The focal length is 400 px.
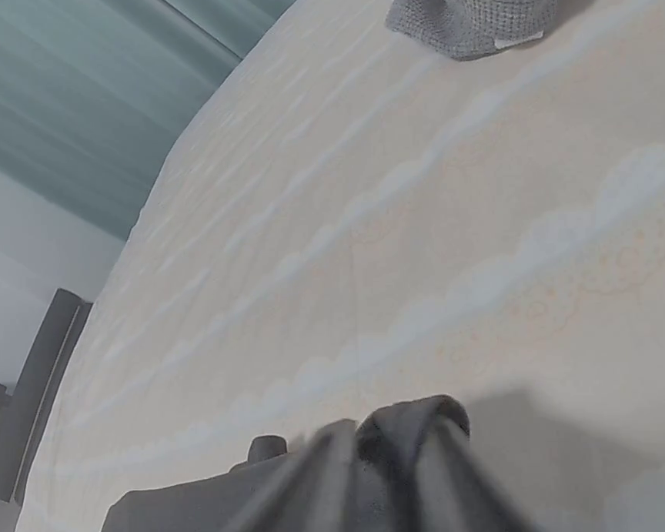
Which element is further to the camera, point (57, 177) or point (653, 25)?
point (57, 177)

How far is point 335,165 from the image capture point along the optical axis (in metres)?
0.24

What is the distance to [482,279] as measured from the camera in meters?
0.12

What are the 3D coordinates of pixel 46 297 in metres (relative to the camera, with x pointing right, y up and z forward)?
(-1.802, -0.239, 2.249)

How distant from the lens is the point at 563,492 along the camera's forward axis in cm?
7.9

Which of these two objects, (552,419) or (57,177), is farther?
(57,177)

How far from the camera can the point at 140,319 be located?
1.531 ft

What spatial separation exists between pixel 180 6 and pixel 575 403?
5.343ft

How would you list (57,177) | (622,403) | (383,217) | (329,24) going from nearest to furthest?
(622,403), (383,217), (329,24), (57,177)

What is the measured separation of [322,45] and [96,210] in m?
2.32

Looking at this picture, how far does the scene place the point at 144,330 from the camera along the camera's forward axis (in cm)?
42.8

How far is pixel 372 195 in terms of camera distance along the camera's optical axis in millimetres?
195

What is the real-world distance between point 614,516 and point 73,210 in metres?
2.81

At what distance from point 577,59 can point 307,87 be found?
298mm

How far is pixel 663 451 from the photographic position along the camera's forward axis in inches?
2.58

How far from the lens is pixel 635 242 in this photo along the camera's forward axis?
0.09 metres

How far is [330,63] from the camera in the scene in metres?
0.36

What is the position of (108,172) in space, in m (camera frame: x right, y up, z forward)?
(-1.221, 0.470, 1.974)

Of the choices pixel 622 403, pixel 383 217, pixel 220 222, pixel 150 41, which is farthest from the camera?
pixel 150 41

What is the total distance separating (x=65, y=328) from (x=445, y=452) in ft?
8.51

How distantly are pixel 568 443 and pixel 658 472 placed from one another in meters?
0.02

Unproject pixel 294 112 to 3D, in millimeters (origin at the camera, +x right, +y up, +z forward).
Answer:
(-39, 148, 368)

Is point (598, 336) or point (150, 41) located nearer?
point (598, 336)
